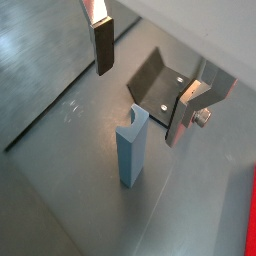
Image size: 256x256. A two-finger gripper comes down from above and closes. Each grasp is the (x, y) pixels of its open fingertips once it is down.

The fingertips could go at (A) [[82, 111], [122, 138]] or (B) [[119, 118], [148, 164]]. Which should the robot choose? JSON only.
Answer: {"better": "B", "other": "finger_hits_object"}

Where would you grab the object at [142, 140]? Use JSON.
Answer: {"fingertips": [[113, 127], [153, 160]]}

